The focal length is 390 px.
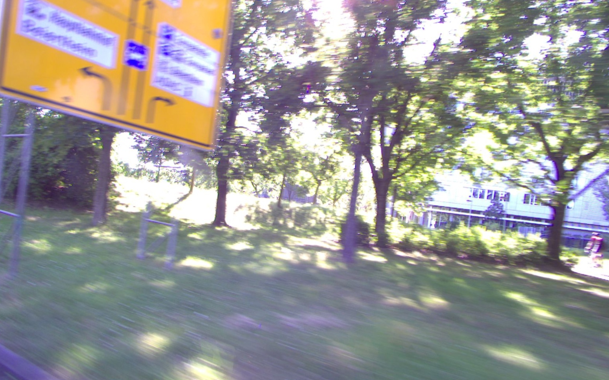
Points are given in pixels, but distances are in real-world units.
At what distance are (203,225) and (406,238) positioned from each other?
8.52m

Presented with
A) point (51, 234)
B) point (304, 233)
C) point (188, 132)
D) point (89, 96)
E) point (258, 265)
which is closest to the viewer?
point (89, 96)

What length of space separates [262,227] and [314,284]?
1327 centimetres

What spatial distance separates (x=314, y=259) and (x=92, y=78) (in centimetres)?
604

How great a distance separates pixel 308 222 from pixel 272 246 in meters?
11.5

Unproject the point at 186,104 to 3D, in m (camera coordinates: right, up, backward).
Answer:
(-2.02, 1.39, -6.59)

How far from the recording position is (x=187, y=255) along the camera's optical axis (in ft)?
27.4

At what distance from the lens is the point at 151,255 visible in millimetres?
7803

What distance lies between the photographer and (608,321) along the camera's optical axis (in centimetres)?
686

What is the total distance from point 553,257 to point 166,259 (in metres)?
15.1

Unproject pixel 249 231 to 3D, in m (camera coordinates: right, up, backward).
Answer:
(-2.38, -1.74, -16.57)

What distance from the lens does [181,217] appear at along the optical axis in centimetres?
1810

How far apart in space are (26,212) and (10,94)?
869cm

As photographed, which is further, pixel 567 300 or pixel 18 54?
pixel 567 300

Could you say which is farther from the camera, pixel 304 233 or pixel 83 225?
pixel 304 233

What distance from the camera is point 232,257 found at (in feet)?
28.2

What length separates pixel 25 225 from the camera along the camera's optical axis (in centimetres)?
928

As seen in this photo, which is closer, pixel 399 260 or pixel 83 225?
pixel 83 225

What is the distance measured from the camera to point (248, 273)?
6.95 metres

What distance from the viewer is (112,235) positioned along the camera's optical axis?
9.79 m

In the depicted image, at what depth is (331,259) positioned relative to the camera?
993cm

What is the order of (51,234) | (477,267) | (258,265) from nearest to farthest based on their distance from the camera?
(258,265), (51,234), (477,267)

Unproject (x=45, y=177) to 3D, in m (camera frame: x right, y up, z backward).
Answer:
(-8.85, 0.40, -12.77)
